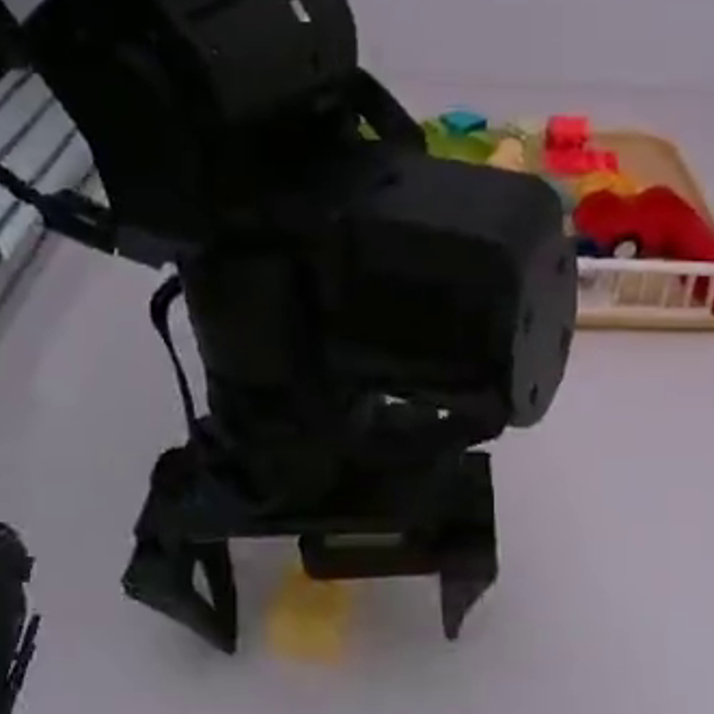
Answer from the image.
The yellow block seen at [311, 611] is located 32 cm from the end effector's fingertips.
